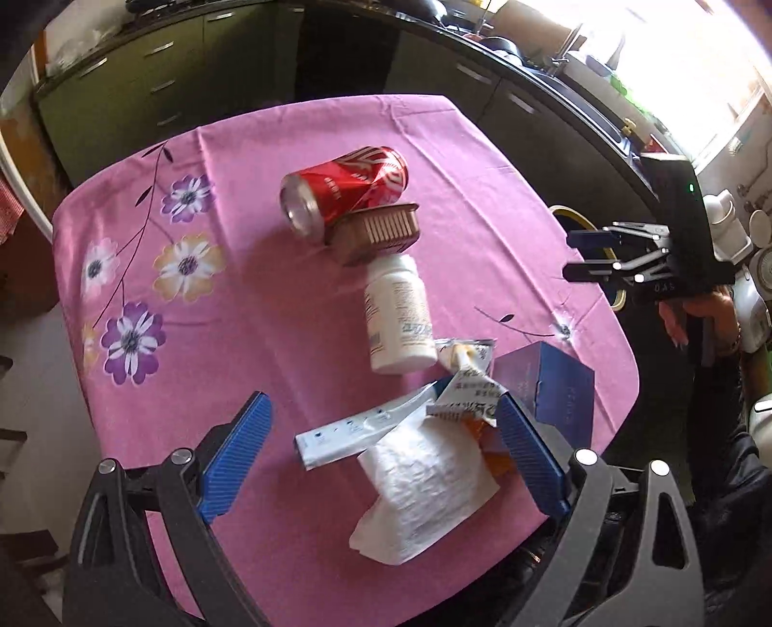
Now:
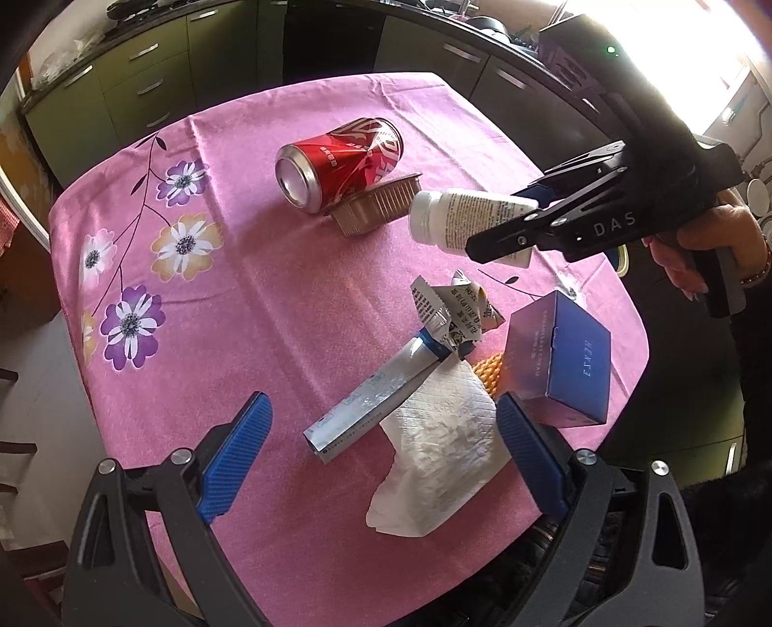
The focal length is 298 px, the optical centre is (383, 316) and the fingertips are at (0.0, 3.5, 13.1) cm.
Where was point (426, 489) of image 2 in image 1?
[401, 521]
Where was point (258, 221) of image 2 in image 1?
[260, 247]
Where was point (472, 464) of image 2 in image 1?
[450, 500]
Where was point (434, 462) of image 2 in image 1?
[408, 497]
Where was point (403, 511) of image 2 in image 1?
[380, 539]
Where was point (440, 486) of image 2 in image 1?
[415, 519]
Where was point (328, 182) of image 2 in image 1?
[330, 213]
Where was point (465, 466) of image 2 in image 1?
[443, 501]
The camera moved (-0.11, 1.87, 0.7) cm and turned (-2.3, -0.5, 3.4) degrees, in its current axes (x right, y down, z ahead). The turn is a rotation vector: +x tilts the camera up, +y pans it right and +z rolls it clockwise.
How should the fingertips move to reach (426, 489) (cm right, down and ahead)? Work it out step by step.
In image 1: (401, 521)
Lens distortion: too large to triangulate
Estimated depth: about 14.8 cm
Right of the camera: about 2.5 cm
Down from the camera: about 9.9 cm
From the fingertips = (right, down, depth) - fingertips = (2.5, 9.9, 14.8) - (0.0, 3.5, 13.1) = (2.5, 6.4, 1.7) cm
Between the fingers? no
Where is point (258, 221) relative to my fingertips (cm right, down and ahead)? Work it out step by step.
In image 1: (260, 247)
Lens distortion: too large to triangulate
Estimated depth: about 23.4 cm
Right of the camera: about -10.9 cm
Down from the camera: about -8.3 cm
From the fingertips = (right, down, depth) - fingertips = (-10.9, -8.3, 23.4) - (0.0, 3.5, 13.1) = (-10.9, -11.8, 10.3) cm
Between the fingers? no
